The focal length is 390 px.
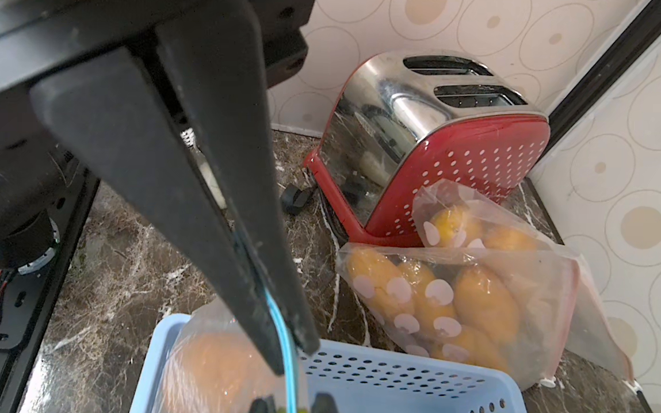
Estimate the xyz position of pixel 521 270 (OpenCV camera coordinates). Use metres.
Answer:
(0.158, 0.050, 0.345)

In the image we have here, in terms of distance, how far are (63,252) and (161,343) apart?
18.9cm

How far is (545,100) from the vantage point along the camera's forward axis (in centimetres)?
72.0

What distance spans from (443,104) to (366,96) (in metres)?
0.087

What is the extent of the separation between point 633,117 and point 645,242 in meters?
0.178

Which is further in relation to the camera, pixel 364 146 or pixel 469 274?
pixel 364 146

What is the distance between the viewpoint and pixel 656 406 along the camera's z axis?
1.844ft

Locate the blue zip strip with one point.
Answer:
(290, 383)

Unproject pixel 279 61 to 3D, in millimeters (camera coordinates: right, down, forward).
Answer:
(-17, -44, 124)

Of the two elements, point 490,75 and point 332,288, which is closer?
point 332,288

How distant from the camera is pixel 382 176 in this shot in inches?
17.63

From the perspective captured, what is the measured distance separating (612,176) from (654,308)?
0.620 ft

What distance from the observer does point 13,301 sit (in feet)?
1.111

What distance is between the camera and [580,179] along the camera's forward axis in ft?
2.313

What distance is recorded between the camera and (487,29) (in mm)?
602

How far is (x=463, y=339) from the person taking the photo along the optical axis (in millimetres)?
393

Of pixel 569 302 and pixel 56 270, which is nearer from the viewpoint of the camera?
pixel 569 302

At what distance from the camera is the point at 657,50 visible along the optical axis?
612 mm
